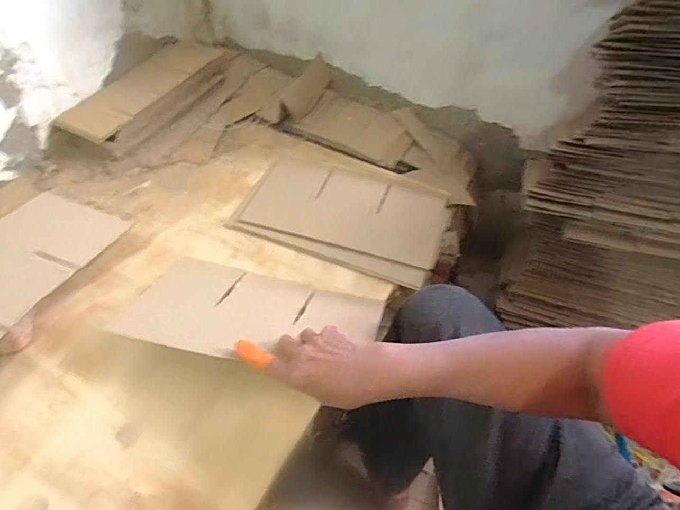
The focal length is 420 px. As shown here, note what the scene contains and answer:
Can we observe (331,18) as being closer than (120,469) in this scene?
No

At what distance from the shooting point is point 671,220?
71.1cm

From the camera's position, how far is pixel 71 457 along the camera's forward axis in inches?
19.48

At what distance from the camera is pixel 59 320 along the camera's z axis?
0.62m

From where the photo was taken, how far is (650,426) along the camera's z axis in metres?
0.26

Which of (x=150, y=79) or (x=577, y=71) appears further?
(x=150, y=79)

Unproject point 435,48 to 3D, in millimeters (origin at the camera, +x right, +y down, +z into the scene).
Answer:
(212, -460, 927)

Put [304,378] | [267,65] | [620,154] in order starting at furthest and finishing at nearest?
1. [267,65]
2. [620,154]
3. [304,378]

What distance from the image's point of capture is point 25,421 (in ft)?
1.71

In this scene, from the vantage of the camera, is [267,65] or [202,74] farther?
[267,65]

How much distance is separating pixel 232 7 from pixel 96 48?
33.9 centimetres

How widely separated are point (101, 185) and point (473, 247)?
0.95 meters

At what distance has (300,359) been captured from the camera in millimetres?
442

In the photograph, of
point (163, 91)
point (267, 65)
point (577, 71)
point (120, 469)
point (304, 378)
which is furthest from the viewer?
point (267, 65)

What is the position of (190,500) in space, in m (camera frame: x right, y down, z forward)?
(-0.170, 0.279, 0.473)

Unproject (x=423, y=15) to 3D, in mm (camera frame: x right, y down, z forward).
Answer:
(176, -507, 879)

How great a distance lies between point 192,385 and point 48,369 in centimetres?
20.5

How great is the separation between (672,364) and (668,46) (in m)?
0.53

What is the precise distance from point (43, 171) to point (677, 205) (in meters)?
1.16

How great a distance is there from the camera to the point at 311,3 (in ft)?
3.04

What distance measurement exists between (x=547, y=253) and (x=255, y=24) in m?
0.88

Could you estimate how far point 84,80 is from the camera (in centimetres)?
86.5

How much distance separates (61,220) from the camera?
2.198 feet
